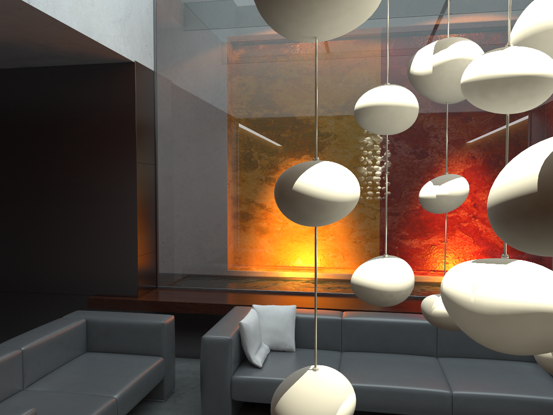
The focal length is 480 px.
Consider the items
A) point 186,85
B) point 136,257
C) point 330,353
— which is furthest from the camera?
point 186,85

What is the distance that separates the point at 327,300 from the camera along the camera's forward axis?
4.80 m

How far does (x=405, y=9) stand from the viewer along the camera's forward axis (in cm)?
480

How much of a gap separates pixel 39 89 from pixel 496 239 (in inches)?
194

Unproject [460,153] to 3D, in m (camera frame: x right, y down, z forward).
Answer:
(1.83, -0.53, 4.76)

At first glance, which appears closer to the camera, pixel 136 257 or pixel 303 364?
pixel 303 364

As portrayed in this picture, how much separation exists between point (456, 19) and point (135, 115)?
3.33 meters

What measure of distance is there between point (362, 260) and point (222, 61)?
2.60m

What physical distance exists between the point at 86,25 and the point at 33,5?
663 mm

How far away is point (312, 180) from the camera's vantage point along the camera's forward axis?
0.40 metres

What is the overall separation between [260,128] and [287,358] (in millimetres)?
2458

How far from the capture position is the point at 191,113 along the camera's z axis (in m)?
5.25

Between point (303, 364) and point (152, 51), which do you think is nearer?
point (303, 364)

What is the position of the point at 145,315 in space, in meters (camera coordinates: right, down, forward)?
(-1.09, 0.90, 3.99)

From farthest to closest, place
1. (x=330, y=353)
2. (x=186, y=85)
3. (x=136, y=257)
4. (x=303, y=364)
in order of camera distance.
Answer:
(x=186, y=85), (x=136, y=257), (x=330, y=353), (x=303, y=364)

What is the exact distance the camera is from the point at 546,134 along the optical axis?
462 centimetres

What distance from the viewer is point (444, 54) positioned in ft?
2.27

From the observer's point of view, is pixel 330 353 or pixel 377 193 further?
pixel 377 193

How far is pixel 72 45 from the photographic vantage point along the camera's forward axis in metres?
4.28

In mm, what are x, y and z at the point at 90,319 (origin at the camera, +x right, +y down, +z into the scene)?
(-1529, 923, 3947)

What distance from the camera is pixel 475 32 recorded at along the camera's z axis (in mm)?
4695

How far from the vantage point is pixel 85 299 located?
16.6ft

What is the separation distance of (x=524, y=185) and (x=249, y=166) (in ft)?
16.3
